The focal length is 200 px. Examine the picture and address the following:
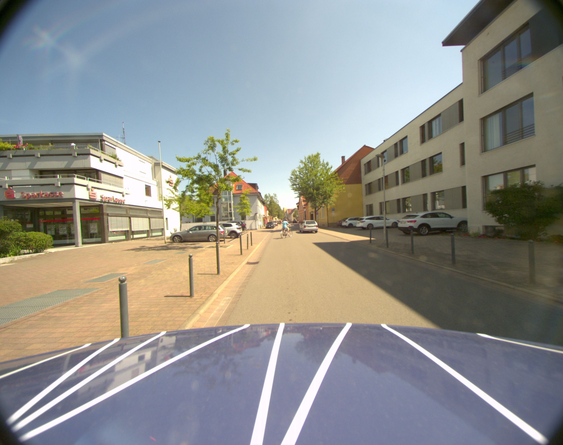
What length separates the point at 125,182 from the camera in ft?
63.8

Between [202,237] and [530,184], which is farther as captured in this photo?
[202,237]

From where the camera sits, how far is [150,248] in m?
13.6

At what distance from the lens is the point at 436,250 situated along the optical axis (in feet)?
28.5

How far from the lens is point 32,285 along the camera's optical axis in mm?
5756

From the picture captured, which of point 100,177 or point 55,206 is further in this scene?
point 100,177

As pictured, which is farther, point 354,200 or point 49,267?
point 354,200

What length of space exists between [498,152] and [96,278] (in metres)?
18.5

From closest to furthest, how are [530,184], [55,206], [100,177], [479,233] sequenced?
[530,184], [479,233], [55,206], [100,177]

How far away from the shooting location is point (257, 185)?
4568cm

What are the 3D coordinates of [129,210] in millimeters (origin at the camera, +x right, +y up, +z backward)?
(-14872, 1340, -19243)

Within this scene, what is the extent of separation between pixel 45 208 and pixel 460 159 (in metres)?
32.9

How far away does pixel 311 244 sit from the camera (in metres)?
12.6

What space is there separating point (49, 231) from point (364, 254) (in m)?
23.9

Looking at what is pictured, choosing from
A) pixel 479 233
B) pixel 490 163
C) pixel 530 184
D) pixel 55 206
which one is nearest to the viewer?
pixel 530 184

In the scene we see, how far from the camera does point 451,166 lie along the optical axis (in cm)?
1600

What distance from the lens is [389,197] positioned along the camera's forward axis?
82.4 feet

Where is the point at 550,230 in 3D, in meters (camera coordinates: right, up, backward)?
(11.47, -0.26, -8.48)

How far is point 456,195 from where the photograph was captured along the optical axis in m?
15.8

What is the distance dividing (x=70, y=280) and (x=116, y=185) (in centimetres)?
1497

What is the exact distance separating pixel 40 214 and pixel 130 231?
5928mm

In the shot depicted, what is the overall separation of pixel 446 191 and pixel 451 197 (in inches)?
29.5

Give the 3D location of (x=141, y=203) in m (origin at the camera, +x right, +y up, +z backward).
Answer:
(-14.95, 2.24, -20.95)
